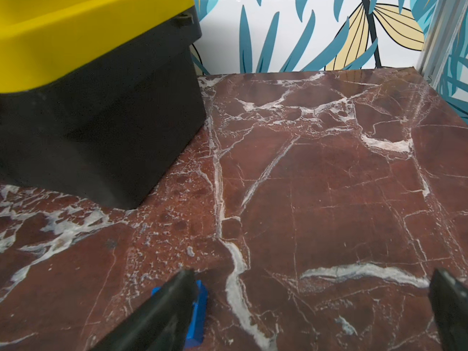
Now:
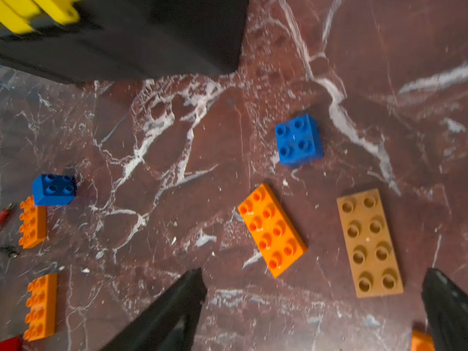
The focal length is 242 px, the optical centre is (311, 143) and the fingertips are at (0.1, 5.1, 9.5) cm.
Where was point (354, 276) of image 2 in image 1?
out of view
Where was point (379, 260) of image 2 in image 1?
out of view
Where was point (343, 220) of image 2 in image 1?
out of view
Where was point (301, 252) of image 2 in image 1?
out of view
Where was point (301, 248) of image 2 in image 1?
out of view
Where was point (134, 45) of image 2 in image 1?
[26, 148]
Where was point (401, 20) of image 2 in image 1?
[312, 209]
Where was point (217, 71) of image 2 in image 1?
[114, 201]
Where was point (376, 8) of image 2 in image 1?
[294, 193]
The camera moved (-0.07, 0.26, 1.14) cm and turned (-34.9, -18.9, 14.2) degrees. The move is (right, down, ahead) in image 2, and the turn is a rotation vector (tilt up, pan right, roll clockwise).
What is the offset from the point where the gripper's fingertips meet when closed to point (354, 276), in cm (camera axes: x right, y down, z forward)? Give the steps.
Match in image 1: out of view, so can't triangulate
Estimated depth ≈ 16.9 cm
Right of the camera ≈ 3.0 cm
Down from the camera ≈ 8.7 cm
Offset = (right, down, depth) − fingertips = (3.0, 8.7, 16.9) − (0.1, 5.1, 9.5) = (2.9, 3.6, 7.4) cm
Would closing now pinch that exact spot? no
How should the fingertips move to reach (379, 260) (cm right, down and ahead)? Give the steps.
Match in image 1: out of view, so can't triangulate
Estimated depth ≈ 16.2 cm
Right of the camera ≈ 4.6 cm
Down from the camera ≈ 7.3 cm
Offset = (right, down, depth) − fingertips = (4.6, 7.3, 16.2) − (0.1, 5.1, 9.5) = (4.5, 2.2, 6.7) cm
Would closing now pinch that exact spot? no
